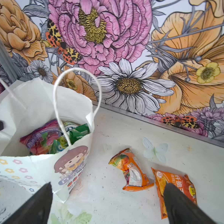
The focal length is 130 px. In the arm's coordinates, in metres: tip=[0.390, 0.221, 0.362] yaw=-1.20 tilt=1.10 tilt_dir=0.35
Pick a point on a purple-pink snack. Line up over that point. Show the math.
Purple-pink snack: pixel (41, 138)
Going straight down, the gripper lands at: (101, 210)
Gap right in the image ~ -0.158 m
Gap up in the image ~ 0.139 m
Image right, in the arm's axes = (cos(yaw), sin(yaw)) = (cos(-1.20), sin(-1.20)) = (0.362, -0.932)
Image up, in the arm's axes = (-sin(yaw), cos(yaw)) = (0.932, 0.362)
Move = gap right * image right + gap up * image up = -0.158 * (0.362, -0.932) + 0.139 * (0.932, 0.362) = (0.072, 0.198) m
Target = tip + move = (0.390, 0.221) + (0.072, 0.198) = (0.462, 0.419) m
Distance to move = sqrt(0.072**2 + 0.198**2) = 0.211 m
Lined up before moving (within 0.02 m)? 0.211 >= 0.02, so no
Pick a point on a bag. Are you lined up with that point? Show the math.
Bag: pixel (19, 168)
Going straight down, the gripper lands at: (101, 210)
Gap right in the image ~ -0.142 m
Gap up in the image ~ 0.049 m
Image right, in the arm's axes = (cos(yaw), sin(yaw)) = (cos(-1.20), sin(-1.20)) = (0.362, -0.932)
Image up, in the arm's axes = (-sin(yaw), cos(yaw)) = (0.932, 0.362)
Move = gap right * image right + gap up * image up = -0.142 * (0.362, -0.932) + 0.049 * (0.932, 0.362) = (-0.006, 0.150) m
Target = tip + move = (0.390, 0.221) + (-0.006, 0.150) = (0.384, 0.371) m
Distance to move = sqrt((-0.006)**2 + 0.150**2) = 0.150 m
Lined up (within 0.02 m)? 0.150 >= 0.02, so no
